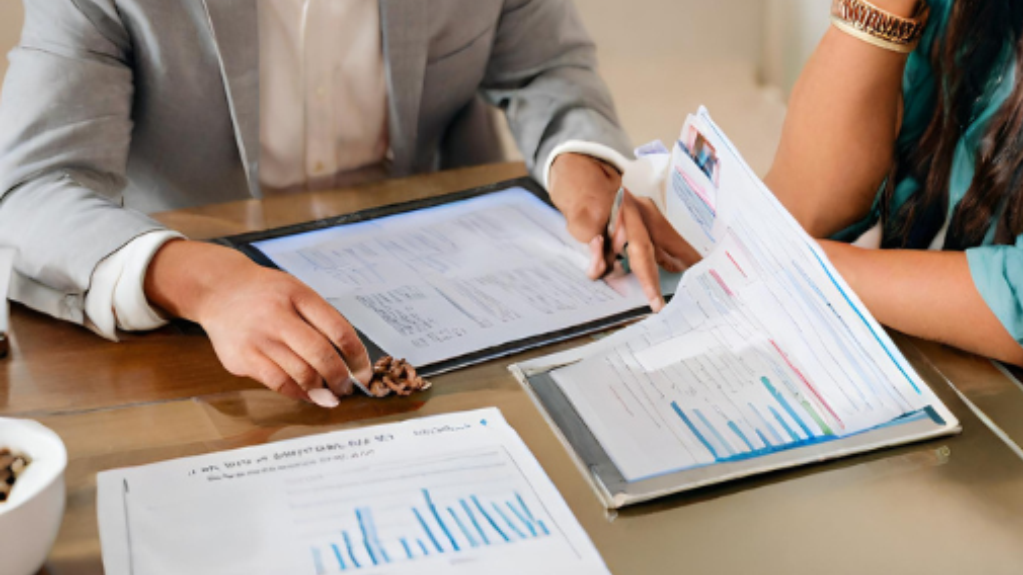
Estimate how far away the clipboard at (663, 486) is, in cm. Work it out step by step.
Opposite edges: (514, 367), (960, 426)
Physical size ≈ 31.6 cm
Size in pixels = √((960 − 514)² + (426 − 367)²) = 450 px
Focal length ≈ 1260 px
Distance = focal length × physical size / size in pixels = 1260 × 31.6 / 450 = 88.5 cm
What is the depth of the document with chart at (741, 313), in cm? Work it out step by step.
Opposite edges: (699, 106), (959, 431)
Physical size ≈ 31.4 cm
Size in pixels = √((959 − 699)² + (431 − 106)²) = 416 px
Distance = focal length × physical size / size in pixels = 1260 × 31.4 / 416 = 95.1 cm
